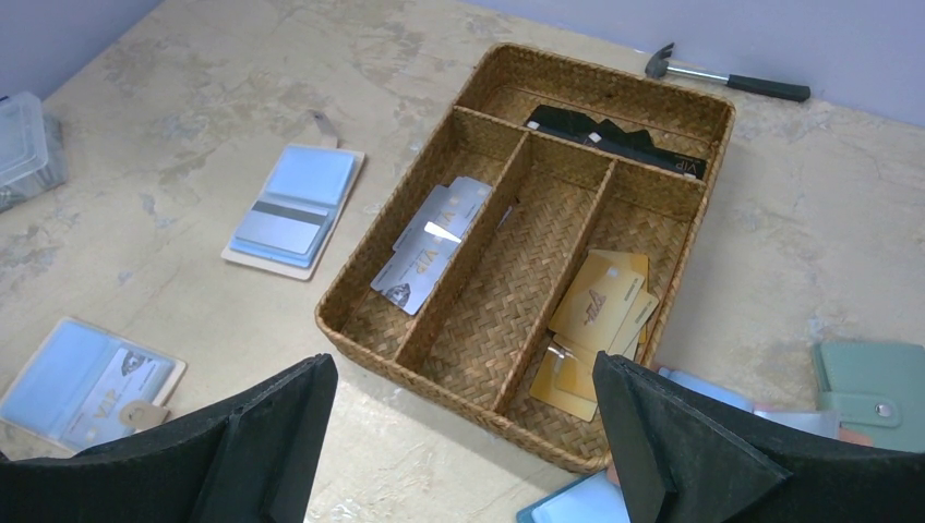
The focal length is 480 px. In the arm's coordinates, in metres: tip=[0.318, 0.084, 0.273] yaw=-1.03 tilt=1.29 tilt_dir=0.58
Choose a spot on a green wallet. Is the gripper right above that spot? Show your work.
Green wallet: pixel (873, 381)
Spot straight below the gripper: (508, 486)
Offset right in the picture ≈ 0.277 m
Offset up in the picture ≈ 0.061 m
Picture right, in the arm's axes = (cos(yaw), sin(yaw)) = (cos(-1.03), sin(-1.03)) = (0.515, -0.857)
Picture up, in the arm's axes = (-sin(yaw), cos(yaw)) = (0.857, 0.515)
Move = offset right × picture right + offset up × picture up = 0.277 × (0.515, -0.857) + 0.061 × (0.857, 0.515) = (0.195, -0.206) m
Target = tip + move = (0.318, 0.084) + (0.195, -0.206) = (0.513, -0.122) m
Length of the move = √(0.195² + (-0.206)²) = 0.284 m
Lined up (within 0.02 m)? 0.284 ≥ 0.02, so no
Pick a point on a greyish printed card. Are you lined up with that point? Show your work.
Greyish printed card: pixel (115, 384)
Spot straight below the gripper: (508, 486)
Offset right in the picture ≈ -0.359 m
Offset up in the picture ≈ 0.091 m
Picture right, in the arm's axes = (cos(yaw), sin(yaw)) = (cos(-1.03), sin(-1.03)) = (0.515, -0.857)
Picture up, in the arm's axes = (-sin(yaw), cos(yaw)) = (0.857, 0.515)
Move = offset right × picture right + offset up × picture up = -0.359 × (0.515, -0.857) + 0.091 × (0.857, 0.515) = (-0.107, 0.355) m
Target = tip + move = (0.318, 0.084) + (-0.107, 0.355) = (0.211, 0.439) m
Length of the move = √((-0.107)² + 0.355²) = 0.371 m
Lined up (within 0.02 m)? 0.371 ≥ 0.02, so no
